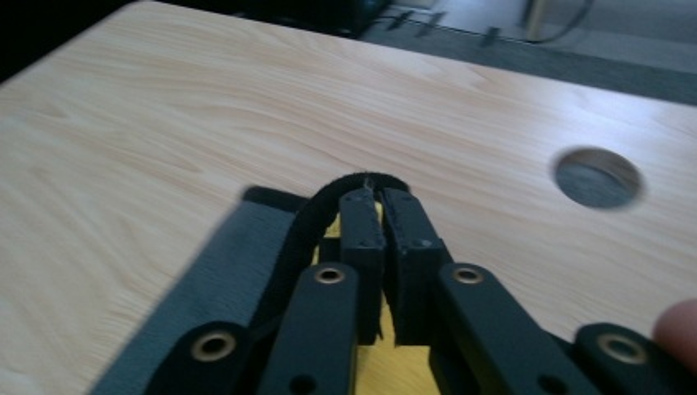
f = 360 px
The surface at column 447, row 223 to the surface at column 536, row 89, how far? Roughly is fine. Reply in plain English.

Between the surface at column 447, row 223 and the surface at column 536, row 89, the distance is 14 centimeters.

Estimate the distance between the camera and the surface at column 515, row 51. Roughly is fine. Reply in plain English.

The range from the camera to the surface at column 515, row 51 is 131 centimeters.

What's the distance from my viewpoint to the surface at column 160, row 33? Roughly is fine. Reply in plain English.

In camera coordinates, the surface at column 160, row 33 has a depth of 41 centimeters.

